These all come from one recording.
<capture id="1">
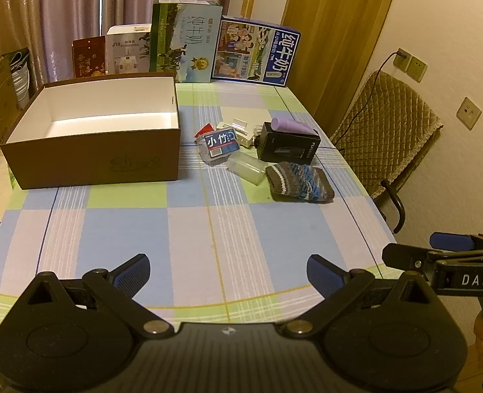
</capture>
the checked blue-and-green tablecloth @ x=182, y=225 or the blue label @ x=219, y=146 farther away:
the blue label
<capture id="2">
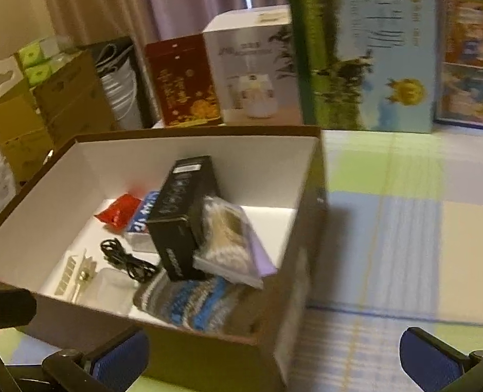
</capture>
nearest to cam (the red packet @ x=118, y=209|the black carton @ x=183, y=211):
the black carton
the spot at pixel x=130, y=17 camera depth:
59.6 inches
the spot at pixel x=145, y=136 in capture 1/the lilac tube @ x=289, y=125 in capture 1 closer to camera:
the spot at pixel x=145, y=136 in capture 1
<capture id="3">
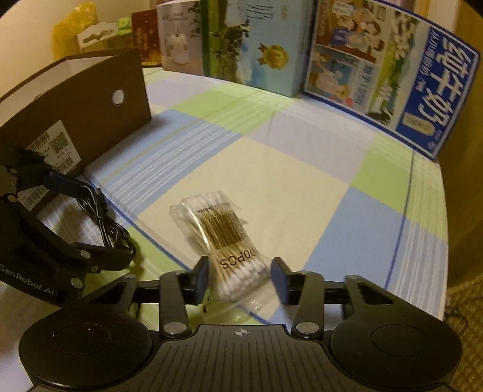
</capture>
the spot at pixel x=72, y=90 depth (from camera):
6.8 inches
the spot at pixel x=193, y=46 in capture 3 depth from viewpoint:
15.1 inches
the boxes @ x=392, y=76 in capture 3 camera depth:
9.9 inches
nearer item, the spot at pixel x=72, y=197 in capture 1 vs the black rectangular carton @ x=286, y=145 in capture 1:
the spot at pixel x=72, y=197 in capture 1
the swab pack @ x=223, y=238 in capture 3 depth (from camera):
5.6 inches
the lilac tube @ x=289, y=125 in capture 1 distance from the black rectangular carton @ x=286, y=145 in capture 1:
2.0 inches
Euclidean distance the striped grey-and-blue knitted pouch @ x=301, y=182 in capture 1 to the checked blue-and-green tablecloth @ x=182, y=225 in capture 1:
9.5 inches
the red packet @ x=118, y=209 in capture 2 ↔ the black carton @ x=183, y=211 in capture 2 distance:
7.3 inches
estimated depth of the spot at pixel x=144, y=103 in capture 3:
11.0 inches
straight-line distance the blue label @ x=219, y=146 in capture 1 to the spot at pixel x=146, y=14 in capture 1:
53.2 inches
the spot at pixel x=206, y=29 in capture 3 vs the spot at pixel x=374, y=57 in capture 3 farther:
the spot at pixel x=206, y=29 in capture 3
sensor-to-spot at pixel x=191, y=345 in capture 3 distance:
2.0 inches
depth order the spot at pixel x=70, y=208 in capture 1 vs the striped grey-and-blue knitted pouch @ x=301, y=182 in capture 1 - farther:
the striped grey-and-blue knitted pouch @ x=301, y=182 in capture 1
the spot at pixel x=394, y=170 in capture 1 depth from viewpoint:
33.4 inches
